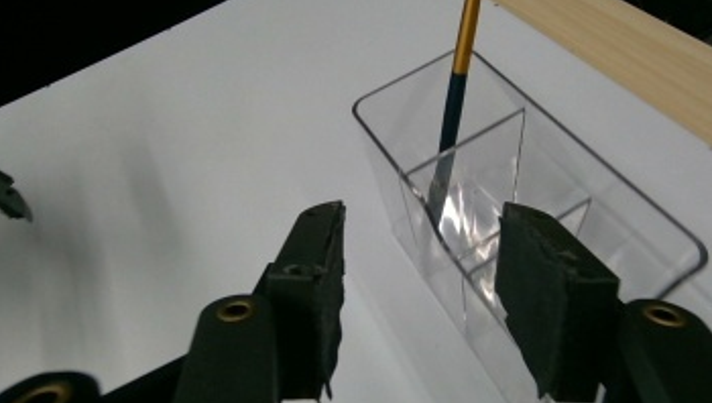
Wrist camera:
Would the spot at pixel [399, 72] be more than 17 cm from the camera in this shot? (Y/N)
Y
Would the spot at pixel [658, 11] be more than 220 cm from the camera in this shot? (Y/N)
N
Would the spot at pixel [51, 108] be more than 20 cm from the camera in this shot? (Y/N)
Y
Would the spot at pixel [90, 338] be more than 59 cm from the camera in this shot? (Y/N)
N
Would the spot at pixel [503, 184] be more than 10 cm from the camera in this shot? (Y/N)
Y
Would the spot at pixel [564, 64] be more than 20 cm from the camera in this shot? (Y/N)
Y
